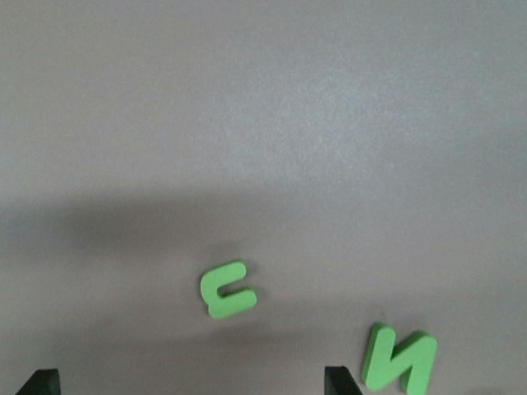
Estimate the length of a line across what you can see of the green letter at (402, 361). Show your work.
Actual size ≈ 3.2 cm
Endpoints: (365, 354), (431, 368)
Size in pixels = sqrt((431 - 365)^2 + (368 - 354)^2) = 67 px
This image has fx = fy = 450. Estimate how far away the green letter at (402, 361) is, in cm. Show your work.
Distance from the camera = focal length * actual size / size in pixels = 450 * 3.2 / 67 = 21.5 cm
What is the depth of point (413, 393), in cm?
21.6
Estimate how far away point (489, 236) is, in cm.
21.7
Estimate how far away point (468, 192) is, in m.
0.215
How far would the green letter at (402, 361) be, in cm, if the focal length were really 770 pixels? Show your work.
Distance from the camera = focal length * actual size / size in pixels = 770 * 3.2 / 67 = 36.8 cm
